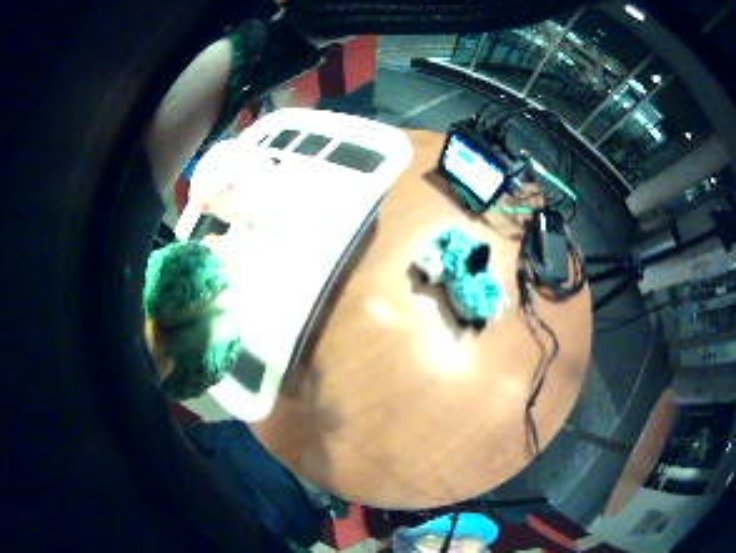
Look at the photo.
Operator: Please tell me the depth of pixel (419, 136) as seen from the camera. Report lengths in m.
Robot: 0.357 metres.
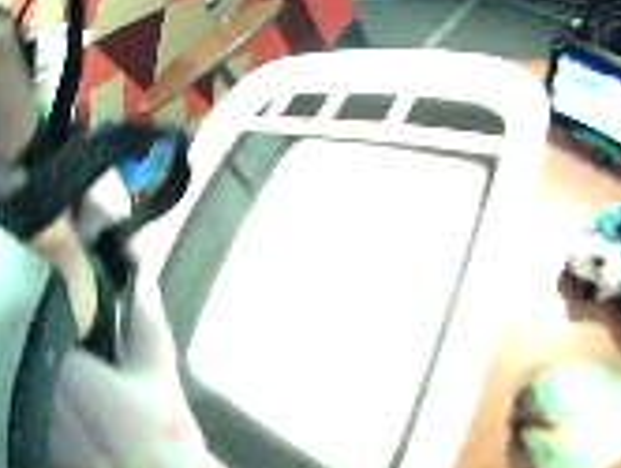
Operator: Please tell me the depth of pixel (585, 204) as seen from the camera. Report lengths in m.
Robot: 0.197 metres.
